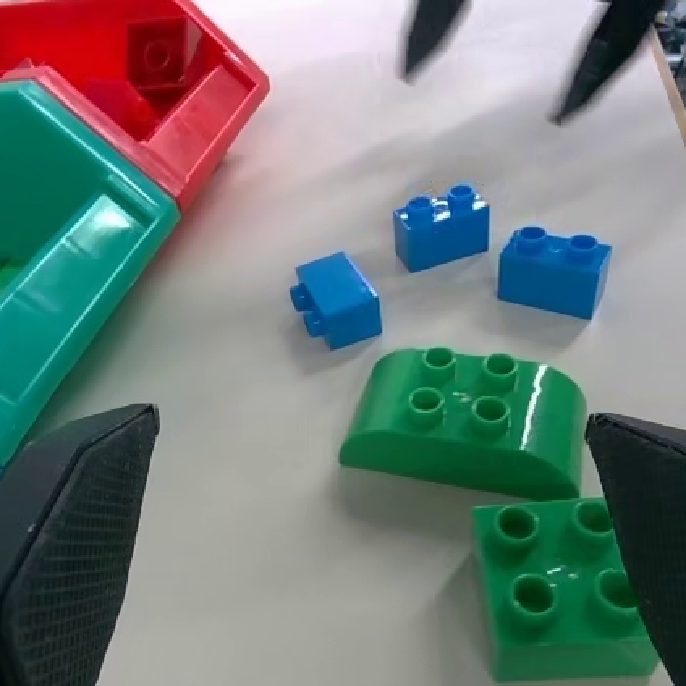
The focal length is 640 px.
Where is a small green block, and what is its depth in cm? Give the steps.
Position in the image: (563, 618)
Endpoints: (557, 502), (572, 676)
Apparent span = √((572 - 557)² + (676 - 502)²) = 175 px
True span ≈ 3.6 cm
Distance from the camera = focal length × true span / apparent span = 640 × 3.6 / 175 = 13.2 cm
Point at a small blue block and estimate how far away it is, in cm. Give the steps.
Position in the image: (552, 274)
Endpoints: (500, 257), (605, 281)
Apparent span = √((605 - 500)² + (281 - 257)²) = 108 px
True span ≈ 3.5 cm
Distance from the camera = focal length × true span / apparent span = 640 × 3.5 / 108 = 20.7 cm
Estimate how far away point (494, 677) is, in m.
0.14
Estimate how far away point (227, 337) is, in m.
0.24
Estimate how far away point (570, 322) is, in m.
0.21
